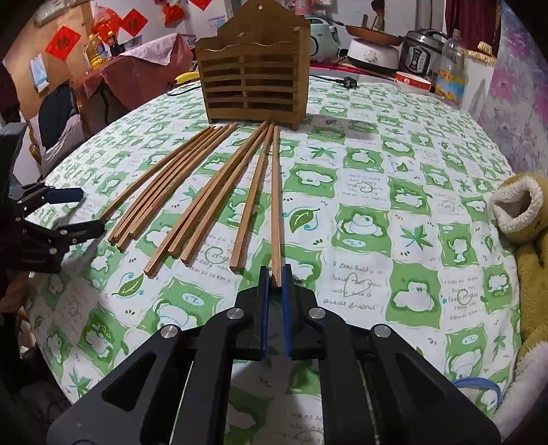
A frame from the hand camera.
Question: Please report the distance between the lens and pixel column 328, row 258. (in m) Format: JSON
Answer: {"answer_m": 0.13}

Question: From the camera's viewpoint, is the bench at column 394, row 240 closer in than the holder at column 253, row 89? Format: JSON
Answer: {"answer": true}

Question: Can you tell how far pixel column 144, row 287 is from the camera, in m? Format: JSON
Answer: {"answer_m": 0.12}

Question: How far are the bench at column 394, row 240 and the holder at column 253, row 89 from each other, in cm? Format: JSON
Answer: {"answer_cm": 24}

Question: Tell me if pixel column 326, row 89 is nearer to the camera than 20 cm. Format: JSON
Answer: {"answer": false}

